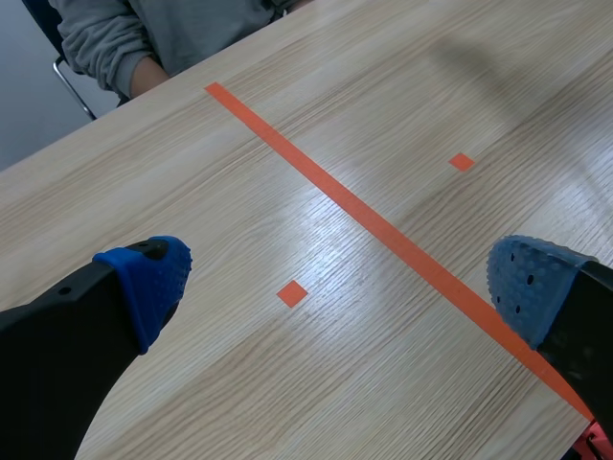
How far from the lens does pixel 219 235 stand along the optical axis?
1.194ft

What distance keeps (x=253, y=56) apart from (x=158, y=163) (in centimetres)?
19.7

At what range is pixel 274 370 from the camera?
29.2 cm

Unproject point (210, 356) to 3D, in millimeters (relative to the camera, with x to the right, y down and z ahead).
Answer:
(-81, 97, 306)

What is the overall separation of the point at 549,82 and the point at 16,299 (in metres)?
0.587

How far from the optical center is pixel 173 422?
28.4cm

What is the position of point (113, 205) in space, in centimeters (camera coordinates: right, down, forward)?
(-21.3, -3.4, 40.6)

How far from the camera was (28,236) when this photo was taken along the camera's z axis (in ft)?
1.321

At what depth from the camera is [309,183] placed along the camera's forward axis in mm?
378

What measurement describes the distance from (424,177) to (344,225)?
3.62 inches

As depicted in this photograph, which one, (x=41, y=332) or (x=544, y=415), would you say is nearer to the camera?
(x=41, y=332)

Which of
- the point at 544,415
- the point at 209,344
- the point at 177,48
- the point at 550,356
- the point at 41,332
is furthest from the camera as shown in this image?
the point at 177,48

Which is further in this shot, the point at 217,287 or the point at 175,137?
the point at 175,137

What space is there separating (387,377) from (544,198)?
21.0 cm

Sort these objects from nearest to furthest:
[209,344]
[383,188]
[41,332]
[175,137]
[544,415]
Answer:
[41,332] < [544,415] < [209,344] < [383,188] < [175,137]

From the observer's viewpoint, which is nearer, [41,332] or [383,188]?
[41,332]

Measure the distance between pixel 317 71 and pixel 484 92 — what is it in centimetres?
19.3

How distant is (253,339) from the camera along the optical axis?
1.007 ft

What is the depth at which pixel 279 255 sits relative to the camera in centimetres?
34.3

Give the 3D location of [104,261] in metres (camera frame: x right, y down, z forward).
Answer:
(-0.047, 0.006, 0.085)

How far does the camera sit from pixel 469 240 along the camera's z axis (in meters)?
0.322

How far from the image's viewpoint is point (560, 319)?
0.280 feet

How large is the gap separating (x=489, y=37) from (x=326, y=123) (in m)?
0.230
